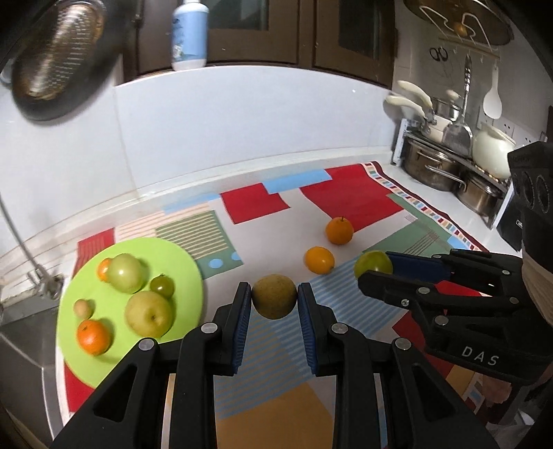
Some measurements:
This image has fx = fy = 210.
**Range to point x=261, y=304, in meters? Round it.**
0.12 m

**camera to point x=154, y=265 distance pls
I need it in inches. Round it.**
10 in

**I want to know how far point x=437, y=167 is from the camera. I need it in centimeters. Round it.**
45 cm

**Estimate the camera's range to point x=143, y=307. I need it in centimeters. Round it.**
16 cm

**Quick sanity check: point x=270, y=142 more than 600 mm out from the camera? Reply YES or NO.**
NO

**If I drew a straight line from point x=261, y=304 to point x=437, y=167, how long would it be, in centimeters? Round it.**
62 cm

